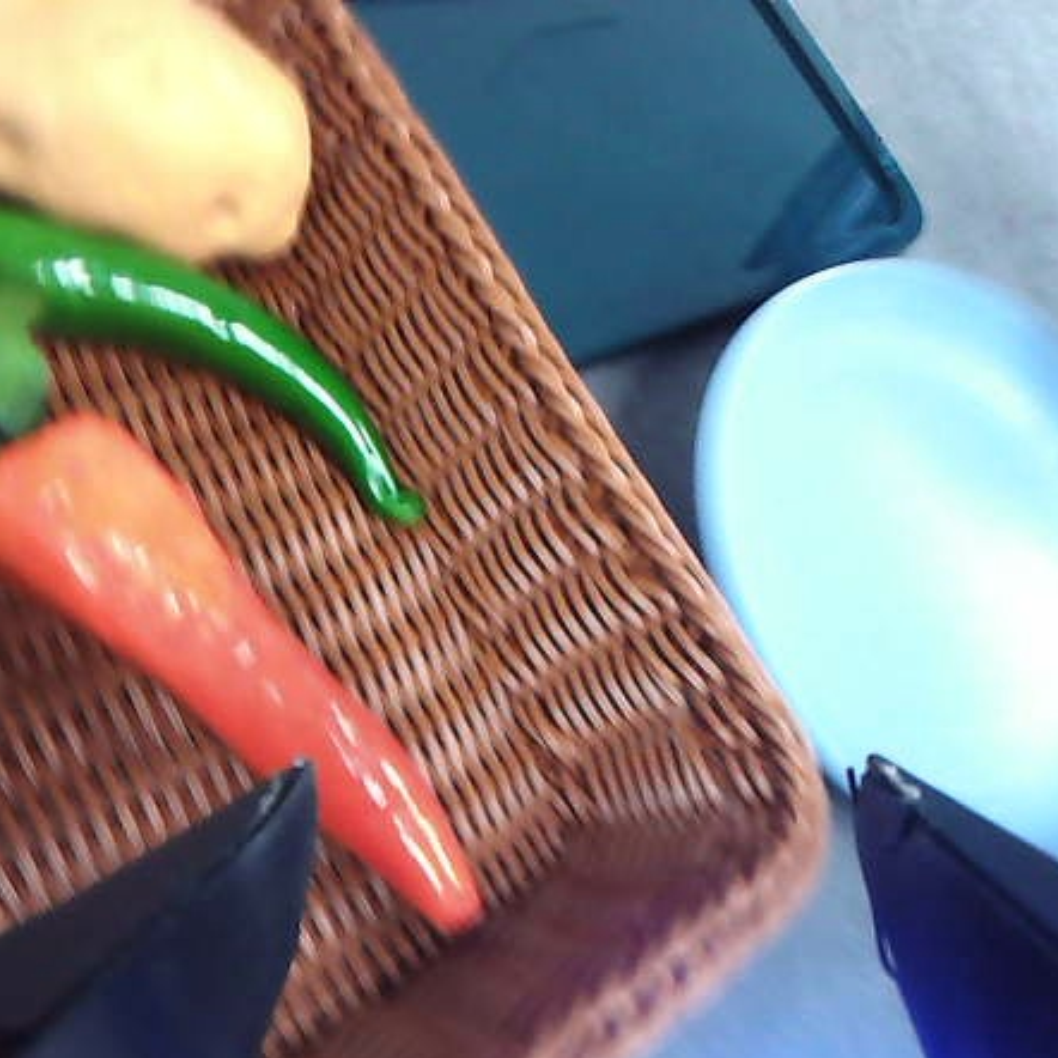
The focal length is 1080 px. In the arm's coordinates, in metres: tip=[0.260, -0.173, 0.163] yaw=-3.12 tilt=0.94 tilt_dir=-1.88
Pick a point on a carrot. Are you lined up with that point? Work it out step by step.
Carrot: at (190, 635)
Where the gripper would land, going straight down: (333, 975)
Error right in the picture ≈ -0.045 m
Error up in the picture ≈ 0.060 m
Picture right, in the arm's axes = (cos(yaw), sin(yaw)) = (cos(-3.12), sin(-3.12)) = (-1.000, -0.022)
Picture up, in the arm's axes = (-sin(yaw), cos(yaw)) = (0.022, -1.000)
Move = error right × picture right + error up × picture up = -0.045 × (-1.000, -0.022) + 0.060 × (0.022, -1.000) = (0.046, -0.059) m
Target = tip + move = (0.260, -0.173) + (0.046, -0.059) = (0.306, -0.232) m
Length of the move = √(0.046² + (-0.059)²) = 0.075 m
Lined up (within 0.02 m)? 0.075 ≥ 0.02, so no
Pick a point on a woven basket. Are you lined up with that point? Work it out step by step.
Woven basket: at (597, 623)
Where the gripper would land, going straight down: (333, 975)
Error right in the picture ≈ 0.051 m
Error up in the picture ≈ 0.084 m
Picture right, in the arm's axes = (cos(yaw), sin(yaw)) = (cos(-3.12), sin(-3.12)) = (-1.000, -0.022)
Picture up, in the arm's axes = (-sin(yaw), cos(yaw)) = (0.022, -1.000)
Move = error right × picture right + error up × picture up = 0.051 × (-1.000, -0.022) + 0.084 × (0.022, -1.000) = (-0.049, -0.085) m
Target = tip + move = (0.260, -0.173) + (-0.049, -0.085) = (0.211, -0.258) m
Length of the move = √((-0.049)² + (-0.085)²) = 0.098 m
Lined up (within 0.02 m)? 0.098 ≥ 0.02, so no
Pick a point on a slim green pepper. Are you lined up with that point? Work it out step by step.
Slim green pepper: at (216, 324)
Where the gripper would land, going straight down: (333, 975)
Error right in the picture ≈ -0.053 m
Error up in the picture ≈ 0.144 m
Picture right, in the arm's axes = (cos(yaw), sin(yaw)) = (cos(-3.12), sin(-3.12)) = (-1.000, -0.022)
Picture up, in the arm's axes = (-sin(yaw), cos(yaw)) = (0.022, -1.000)
Move = error right × picture right + error up × picture up = -0.053 × (-1.000, -0.022) + 0.144 × (0.022, -1.000) = (0.056, -0.143) m
Target = tip + move = (0.260, -0.173) + (0.056, -0.143) = (0.316, -0.316) m
Length of the move = √(0.056² + (-0.143)²) = 0.154 m
Lined up (within 0.02 m)? 0.154 ≥ 0.02, so no
